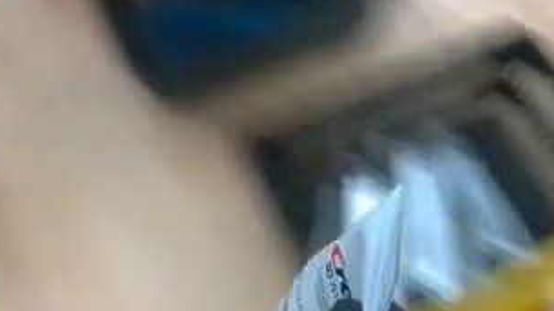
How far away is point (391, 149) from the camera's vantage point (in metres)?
0.296

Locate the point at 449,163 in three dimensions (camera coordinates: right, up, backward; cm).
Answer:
(8.8, -0.4, -29.6)

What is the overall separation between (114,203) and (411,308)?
15.6 centimetres

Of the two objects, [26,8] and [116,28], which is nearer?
[116,28]

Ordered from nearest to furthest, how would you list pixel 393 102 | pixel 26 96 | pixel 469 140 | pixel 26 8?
pixel 393 102, pixel 469 140, pixel 26 96, pixel 26 8

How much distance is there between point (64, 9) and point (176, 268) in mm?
185

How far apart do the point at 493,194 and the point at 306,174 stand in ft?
0.311

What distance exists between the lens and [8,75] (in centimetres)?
34.9

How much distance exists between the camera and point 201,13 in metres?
0.361

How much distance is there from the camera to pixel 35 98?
0.340 metres

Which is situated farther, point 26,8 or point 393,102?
point 26,8

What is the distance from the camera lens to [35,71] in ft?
1.150

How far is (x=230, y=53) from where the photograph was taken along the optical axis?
28.3cm

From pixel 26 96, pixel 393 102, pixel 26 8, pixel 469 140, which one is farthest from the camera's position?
pixel 26 8

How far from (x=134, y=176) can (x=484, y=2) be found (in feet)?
0.776

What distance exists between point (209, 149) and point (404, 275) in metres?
0.123

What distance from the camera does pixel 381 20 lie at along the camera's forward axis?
364 mm

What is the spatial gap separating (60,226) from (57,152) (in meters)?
0.044

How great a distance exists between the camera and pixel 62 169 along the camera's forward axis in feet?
1.035

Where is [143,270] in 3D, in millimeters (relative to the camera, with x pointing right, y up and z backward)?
(-63, -56, -284)

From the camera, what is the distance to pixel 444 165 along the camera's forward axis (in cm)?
29.6

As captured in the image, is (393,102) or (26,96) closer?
(393,102)

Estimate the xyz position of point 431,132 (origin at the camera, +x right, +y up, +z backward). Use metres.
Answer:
(0.079, 0.011, -0.300)
